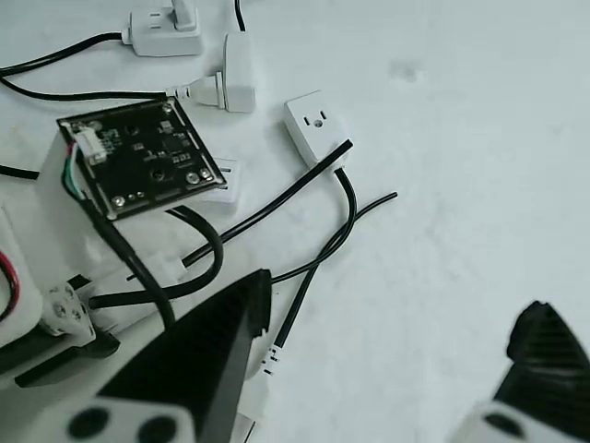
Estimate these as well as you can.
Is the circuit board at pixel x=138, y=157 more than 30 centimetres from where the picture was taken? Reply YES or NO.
NO.
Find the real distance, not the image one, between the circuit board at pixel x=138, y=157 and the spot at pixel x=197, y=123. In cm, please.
15.7
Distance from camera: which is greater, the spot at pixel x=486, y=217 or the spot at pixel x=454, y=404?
spot at pixel x=486, y=217
